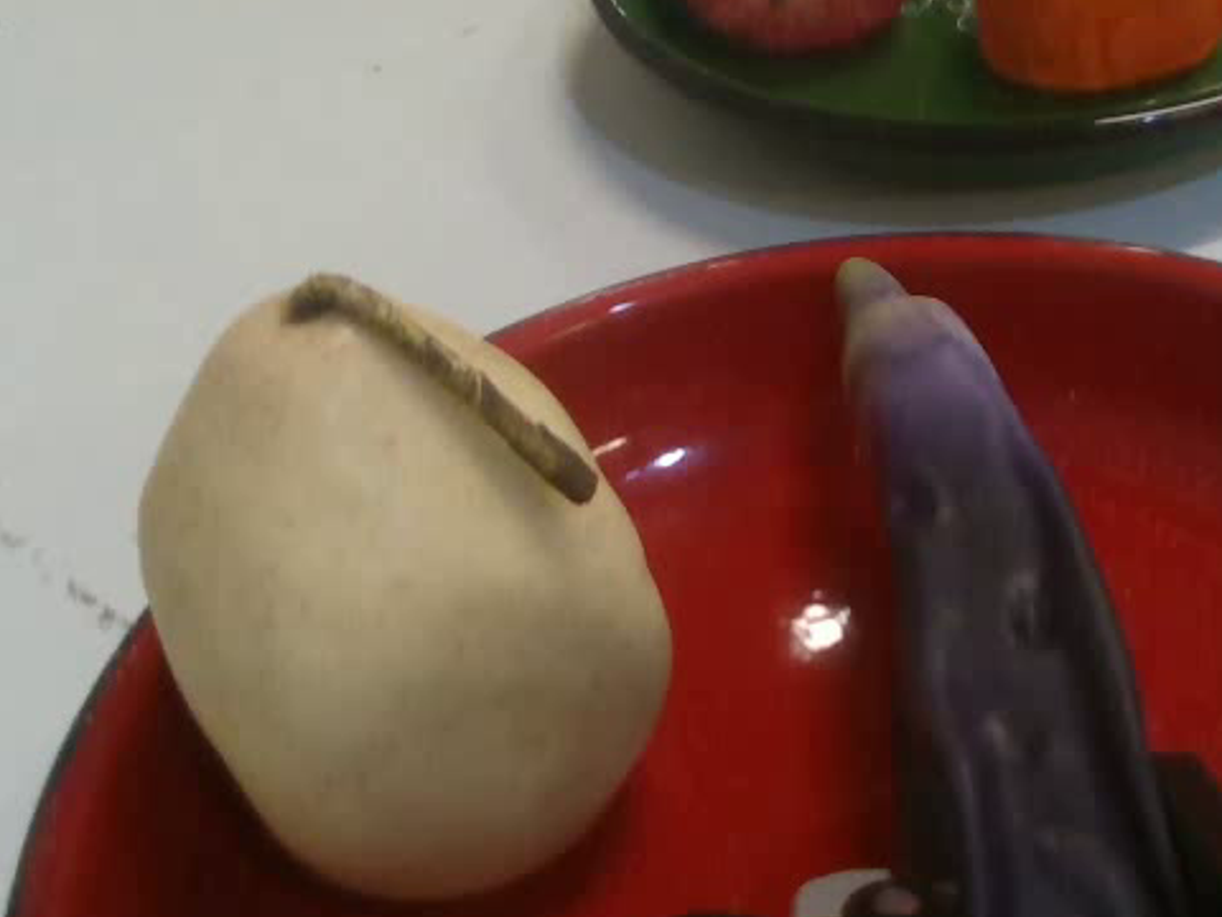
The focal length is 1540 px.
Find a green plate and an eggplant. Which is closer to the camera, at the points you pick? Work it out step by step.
Green plate: at (917, 90), depth ~ 39.8 cm
Eggplant: at (1027, 765), depth ~ 17.5 cm
Depths: 17.5 < 39.8
Closer: eggplant
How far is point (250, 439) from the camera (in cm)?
19.1
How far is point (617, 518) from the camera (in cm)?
21.0
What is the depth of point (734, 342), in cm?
29.4
